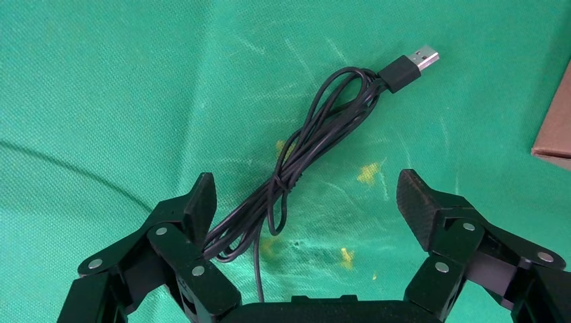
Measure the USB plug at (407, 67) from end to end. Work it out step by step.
Actual size: about 3.3 cm
Opposite edges: (387, 83), (433, 49)
Apparent size = sqrt((433 - 387)^2 + (83 - 49)^2) = 57 px
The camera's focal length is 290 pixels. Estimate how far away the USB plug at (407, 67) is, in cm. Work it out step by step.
Distance from the camera = focal length * actual size / apparent size = 290 * 3.3 / 57 = 16.8 cm
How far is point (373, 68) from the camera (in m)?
0.18
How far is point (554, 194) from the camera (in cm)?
22.4
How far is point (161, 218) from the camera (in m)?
0.11
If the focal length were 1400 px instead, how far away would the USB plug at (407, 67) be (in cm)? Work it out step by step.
Distance from the camera = focal length * actual size / apparent size = 1400 * 3.3 / 57 = 81.1 cm
